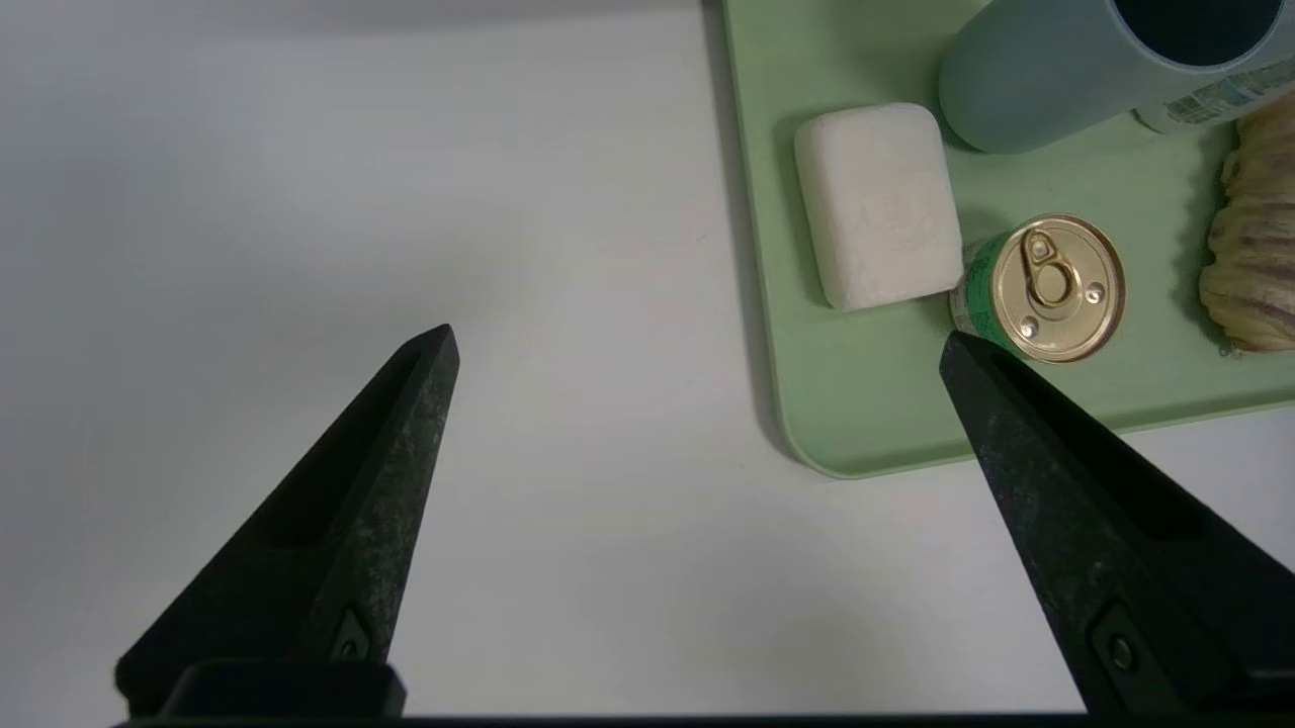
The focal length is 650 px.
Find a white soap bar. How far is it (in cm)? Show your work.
Position in the image: (870, 150)
Edges: (860, 108), (899, 299)
Size in pixels = √((899 − 860)² + (299 − 108)²) = 195 px
True size ≈ 8.4 cm
Distance = focal length × true size / size in pixels = 650 × 8.4 / 195 = 28.0 cm
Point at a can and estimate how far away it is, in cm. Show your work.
Position in the image: (1036, 299)
Edges: (965, 254), (1121, 314)
Size in pixels = √((1121 − 965)² + (314 − 254)²) = 167 px
True size ≈ 7.1 cm
Distance = focal length × true size / size in pixels = 650 × 7.1 / 167 = 27.6 cm
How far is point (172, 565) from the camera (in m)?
0.262
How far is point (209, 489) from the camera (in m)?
0.265
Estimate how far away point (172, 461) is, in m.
0.263
